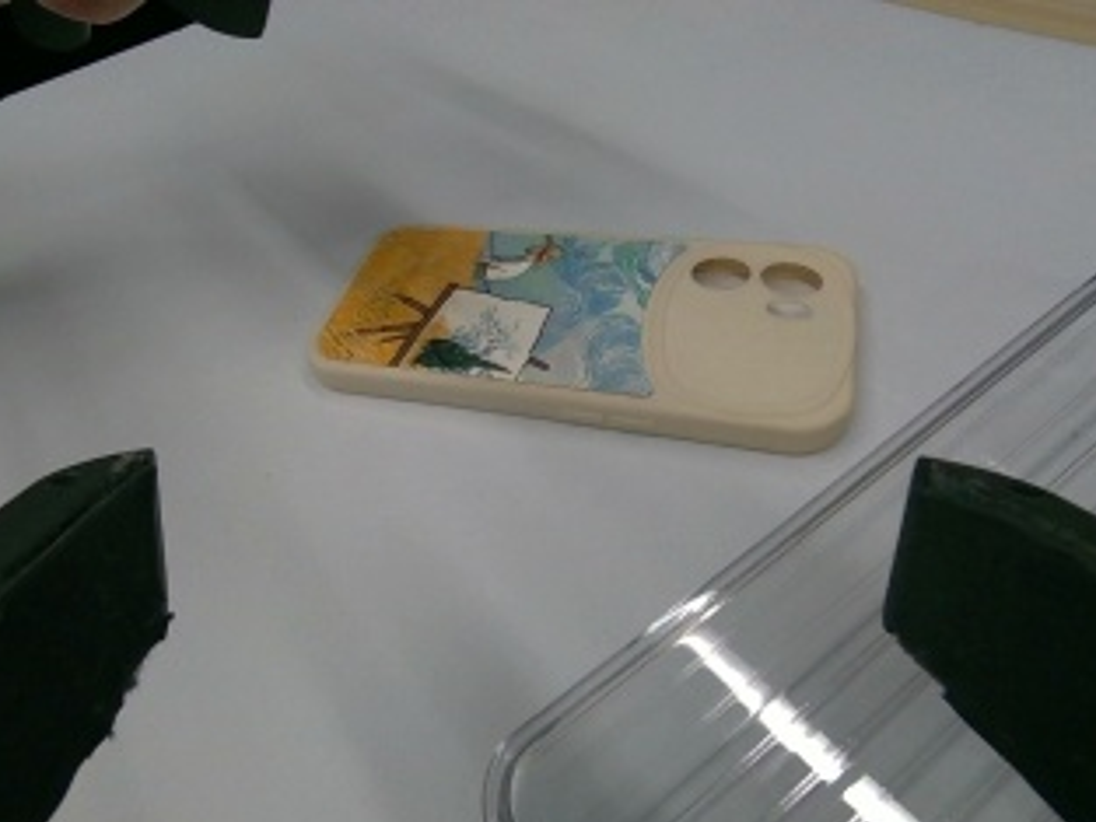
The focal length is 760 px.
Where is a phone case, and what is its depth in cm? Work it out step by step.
Position in the image: (656, 337)
Endpoints: (340, 298), (852, 355)
Size in the image = sqrt((852 - 340)**2 + (355 - 298)**2) = 515 px
True size ~ 16.3 cm
Depth = focal length * true size / size in the image = 760 * 16.3 / 515 = 24.1 cm
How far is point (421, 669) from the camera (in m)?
0.188
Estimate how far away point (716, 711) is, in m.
0.168
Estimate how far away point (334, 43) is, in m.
0.462
